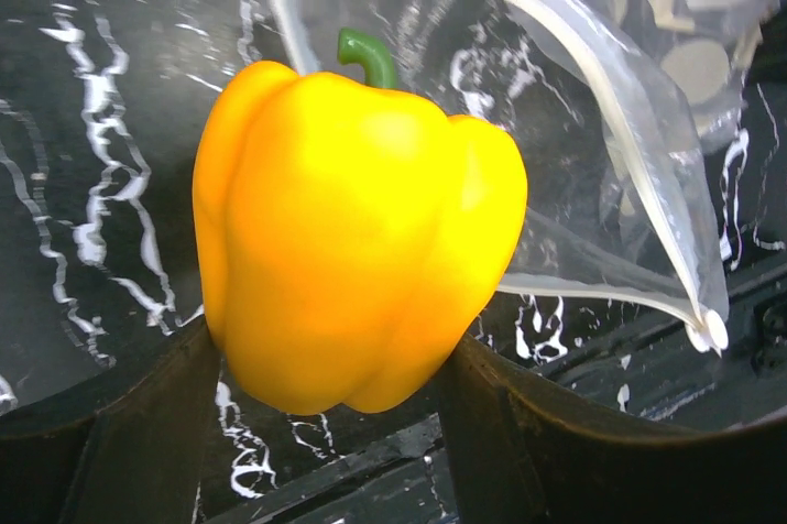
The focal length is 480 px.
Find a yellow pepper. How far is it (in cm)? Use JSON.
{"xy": [359, 189], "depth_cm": 9.1}
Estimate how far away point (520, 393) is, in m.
0.085
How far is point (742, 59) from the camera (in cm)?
22.1
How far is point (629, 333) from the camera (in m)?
0.351
